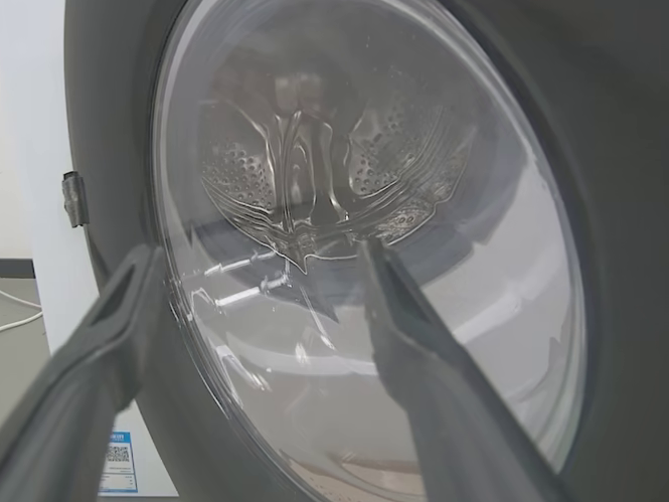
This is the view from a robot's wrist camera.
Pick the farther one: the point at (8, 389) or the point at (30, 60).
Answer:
point at (8, 389)
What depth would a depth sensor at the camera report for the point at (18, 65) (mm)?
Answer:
374
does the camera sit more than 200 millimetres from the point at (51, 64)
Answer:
yes
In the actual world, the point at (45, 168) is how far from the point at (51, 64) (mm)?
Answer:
92
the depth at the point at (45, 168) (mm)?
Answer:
413
